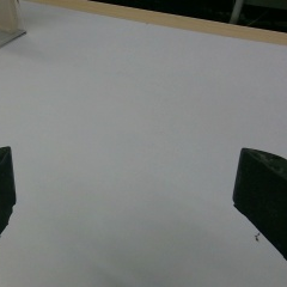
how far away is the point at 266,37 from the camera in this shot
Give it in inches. 15.8 in.
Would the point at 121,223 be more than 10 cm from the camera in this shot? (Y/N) Y.
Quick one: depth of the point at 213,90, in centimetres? 27.6 cm.
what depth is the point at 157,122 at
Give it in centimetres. 24.0 cm.
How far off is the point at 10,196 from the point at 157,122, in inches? 6.9 in.
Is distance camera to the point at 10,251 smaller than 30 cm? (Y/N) Y.
